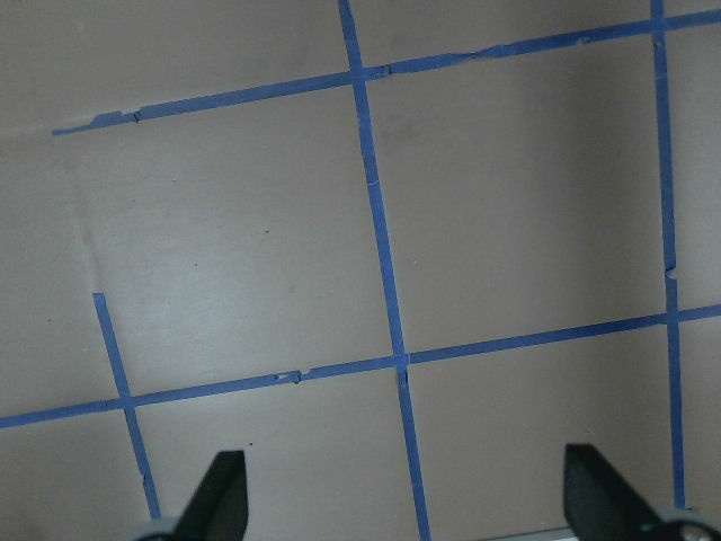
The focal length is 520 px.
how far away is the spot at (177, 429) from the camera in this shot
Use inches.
18.6 inches.
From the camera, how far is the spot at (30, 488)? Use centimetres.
48.4 centimetres.
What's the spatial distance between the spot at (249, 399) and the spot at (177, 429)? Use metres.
0.072 metres.
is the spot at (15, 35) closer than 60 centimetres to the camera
Yes.
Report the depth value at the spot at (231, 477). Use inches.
5.1 inches.
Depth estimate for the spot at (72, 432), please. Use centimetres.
47.2 centimetres.
